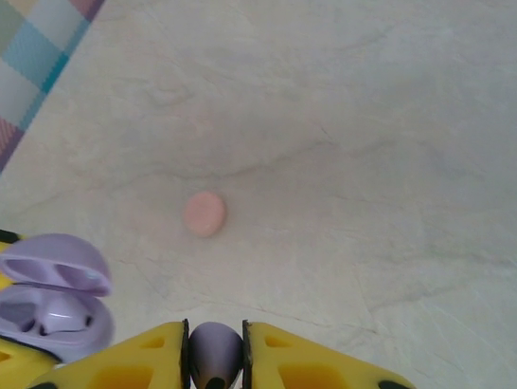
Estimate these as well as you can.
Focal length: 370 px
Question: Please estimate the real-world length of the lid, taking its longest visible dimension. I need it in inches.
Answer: The actual length of the lid is close to 1.6in.

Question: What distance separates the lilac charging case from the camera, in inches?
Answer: Relative to the camera, the lilac charging case sits at a depth of 5.2in.

